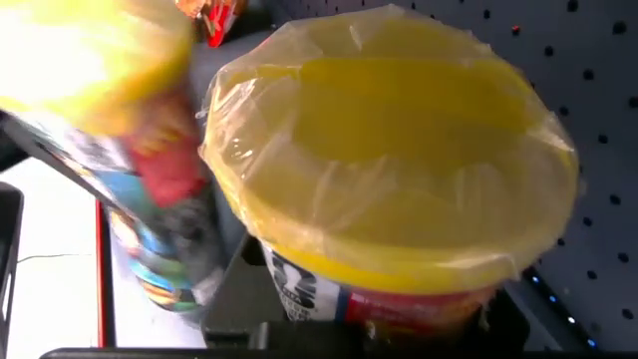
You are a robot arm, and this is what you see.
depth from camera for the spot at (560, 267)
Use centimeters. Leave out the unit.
21.8

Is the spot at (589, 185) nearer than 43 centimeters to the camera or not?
yes

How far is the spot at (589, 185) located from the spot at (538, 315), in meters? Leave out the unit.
0.102

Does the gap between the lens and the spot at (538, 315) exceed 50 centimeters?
no

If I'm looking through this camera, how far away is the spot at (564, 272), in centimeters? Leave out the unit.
21.6

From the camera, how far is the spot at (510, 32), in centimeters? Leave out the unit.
19.6

